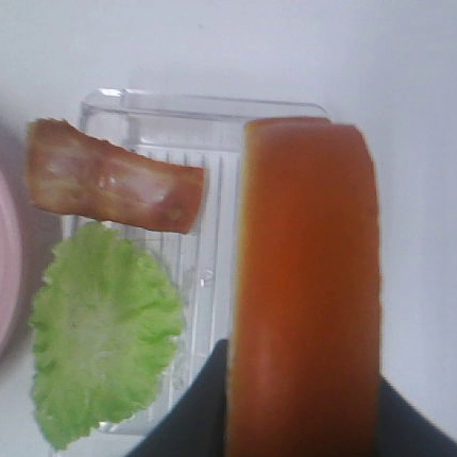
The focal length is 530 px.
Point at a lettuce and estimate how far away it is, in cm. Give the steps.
Location: (106, 319)
Endpoints: (54, 447), (136, 247)
Size in pixels = √((136 - 54)² + (447 - 247)²) = 216 px
Actual size ≈ 11.1 cm
Distance from the camera = focal length · actual size / size in pixels = 530 · 11.1 / 216 = 27.2 cm
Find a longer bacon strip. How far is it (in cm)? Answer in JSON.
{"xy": [80, 174], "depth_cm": 27.0}
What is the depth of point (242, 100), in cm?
32.7
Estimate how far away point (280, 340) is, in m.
0.070
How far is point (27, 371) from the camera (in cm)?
31.6
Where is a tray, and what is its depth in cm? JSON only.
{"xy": [189, 130], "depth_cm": 32.4}
